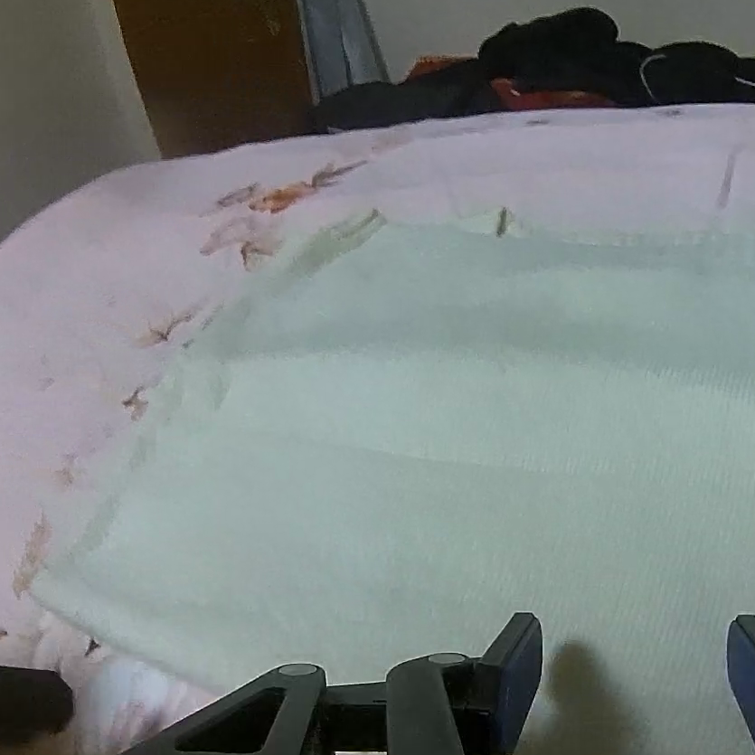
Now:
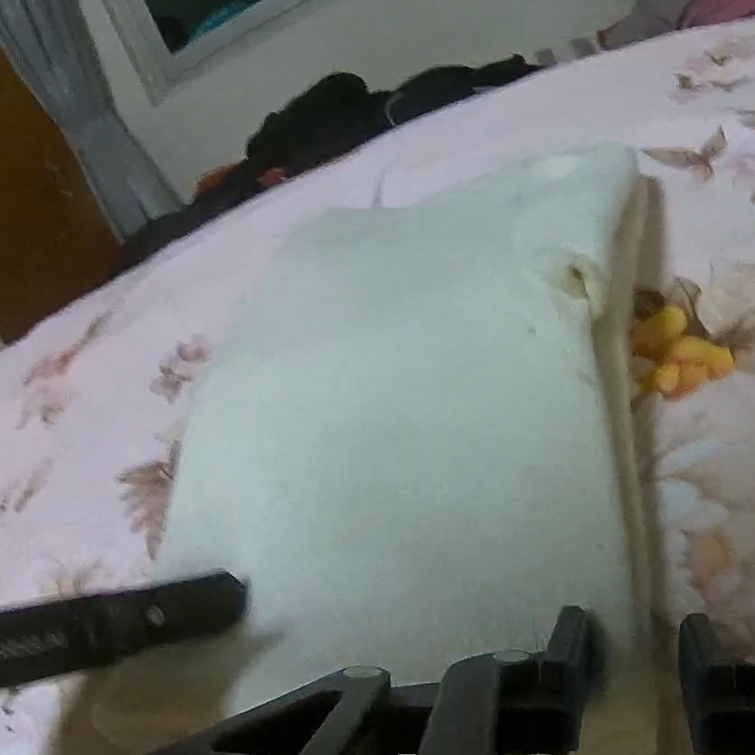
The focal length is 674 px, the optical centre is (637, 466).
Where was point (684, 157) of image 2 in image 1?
out of view
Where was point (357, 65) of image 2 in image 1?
[613, 8]
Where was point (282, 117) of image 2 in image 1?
[523, 31]
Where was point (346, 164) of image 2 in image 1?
[667, 119]
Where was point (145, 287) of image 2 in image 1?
[397, 156]
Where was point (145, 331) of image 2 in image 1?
[401, 206]
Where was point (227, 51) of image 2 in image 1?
out of view
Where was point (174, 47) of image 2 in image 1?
out of view
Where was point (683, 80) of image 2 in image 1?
out of view
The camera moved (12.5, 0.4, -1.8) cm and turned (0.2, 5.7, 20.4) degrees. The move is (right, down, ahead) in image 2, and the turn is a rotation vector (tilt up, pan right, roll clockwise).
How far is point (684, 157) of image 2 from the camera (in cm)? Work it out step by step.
In image 1: out of view, so can't triangulate
Estimated depth ≈ 34.2 cm
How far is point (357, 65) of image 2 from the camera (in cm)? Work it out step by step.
In image 1: (613, 8)
Lens distortion: too large to triangulate
Estimated depth ≈ 157.8 cm
